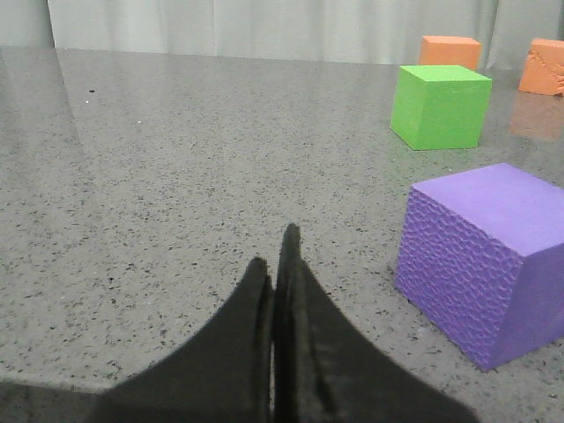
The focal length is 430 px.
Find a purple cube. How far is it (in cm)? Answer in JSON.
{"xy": [480, 262], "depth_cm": 16.9}
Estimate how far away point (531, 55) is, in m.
0.552
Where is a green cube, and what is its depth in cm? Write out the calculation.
Pixel: (441, 100)
Opposite edges: (394, 100), (484, 114)
Apparent span = sqrt((484 - 394)^2 + (114 - 100)^2) = 91 px
Real span: about 8.0 cm
Depth = focal length * real span / apparent span = 430 * 8.0 / 91 = 37.8 cm
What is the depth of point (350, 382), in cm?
6.4
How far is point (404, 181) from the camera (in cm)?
33.2
